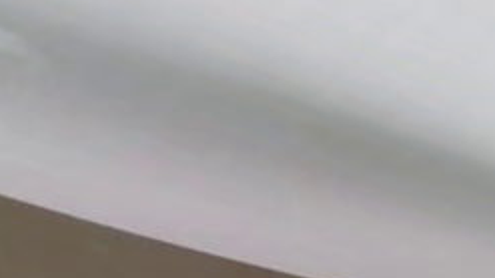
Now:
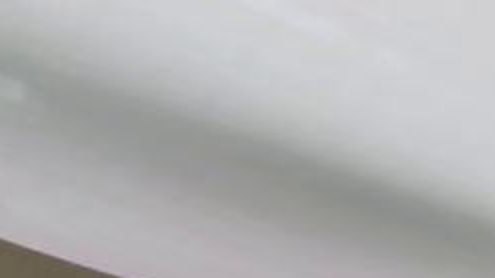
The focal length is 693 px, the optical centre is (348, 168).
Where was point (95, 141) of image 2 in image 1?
[73, 82]
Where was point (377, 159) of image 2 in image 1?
[374, 96]
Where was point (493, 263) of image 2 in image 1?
out of view
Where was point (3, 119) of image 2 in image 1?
out of view
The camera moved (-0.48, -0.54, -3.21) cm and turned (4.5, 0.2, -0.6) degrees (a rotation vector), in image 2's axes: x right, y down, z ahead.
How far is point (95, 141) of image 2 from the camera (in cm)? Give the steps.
Same point in image 1: (73, 82)
Lens distortion: too large to triangulate
Estimated depth ≈ 47.4 cm
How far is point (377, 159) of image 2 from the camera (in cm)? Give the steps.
Same point in image 1: (374, 96)
Lens distortion: small
With the camera's turn undone = (374, 96) rotated by (-4.5, -0.2, 0.6) degrees = (372, 151)
Disparity in y = 151 - 159 = -8 px, too small to triangulate
Estimated depth ≈ 53.0 cm
